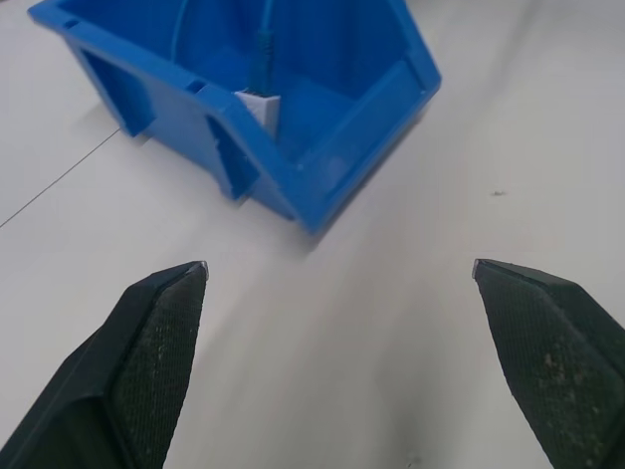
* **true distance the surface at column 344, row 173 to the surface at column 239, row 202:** 7 cm
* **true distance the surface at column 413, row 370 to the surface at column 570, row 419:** 10 cm
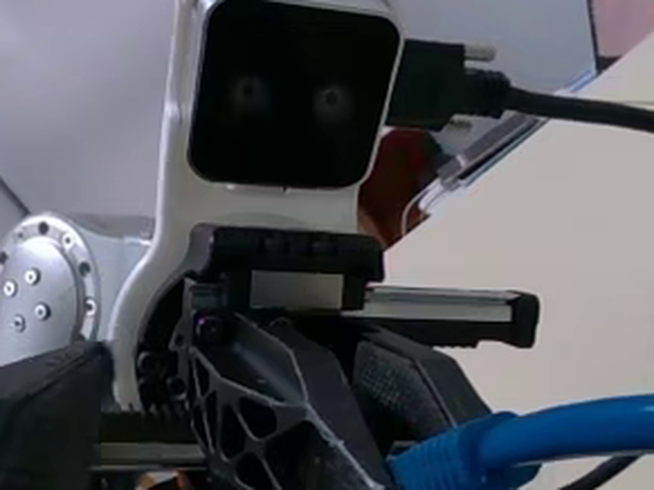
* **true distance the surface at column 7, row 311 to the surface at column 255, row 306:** 14 cm
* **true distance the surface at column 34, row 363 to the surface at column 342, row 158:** 10 cm
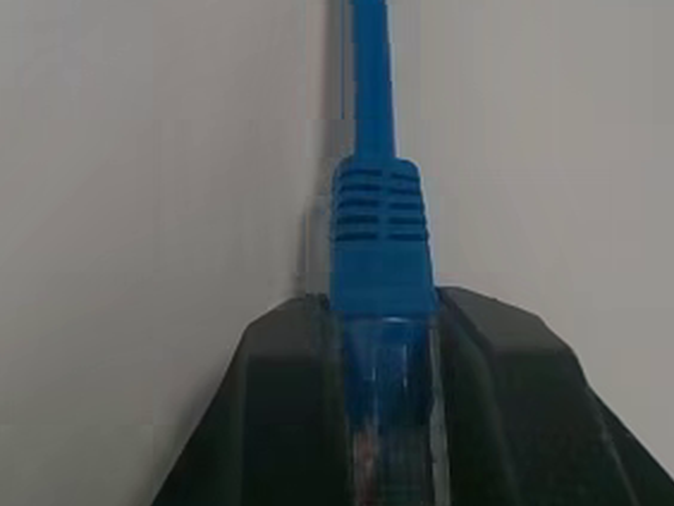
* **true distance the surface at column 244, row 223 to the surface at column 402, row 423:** 3 cm
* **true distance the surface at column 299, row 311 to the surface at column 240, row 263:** 2 cm
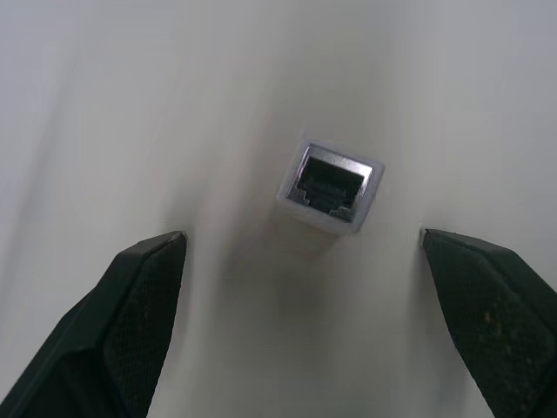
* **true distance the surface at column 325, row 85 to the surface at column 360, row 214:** 4 cm
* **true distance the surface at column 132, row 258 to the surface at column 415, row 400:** 8 cm
